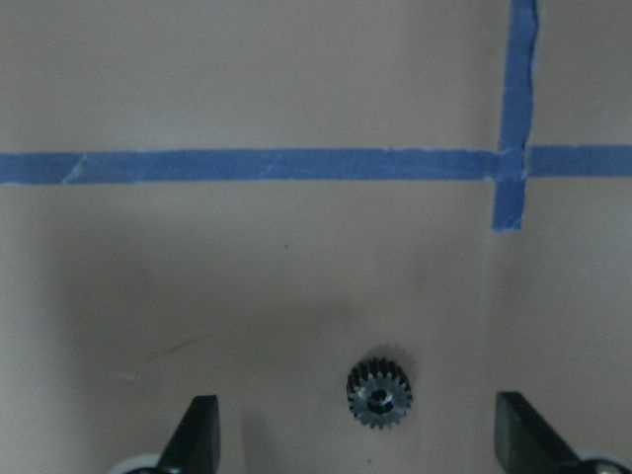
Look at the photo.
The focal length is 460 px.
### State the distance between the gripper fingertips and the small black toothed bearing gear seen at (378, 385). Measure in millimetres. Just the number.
12

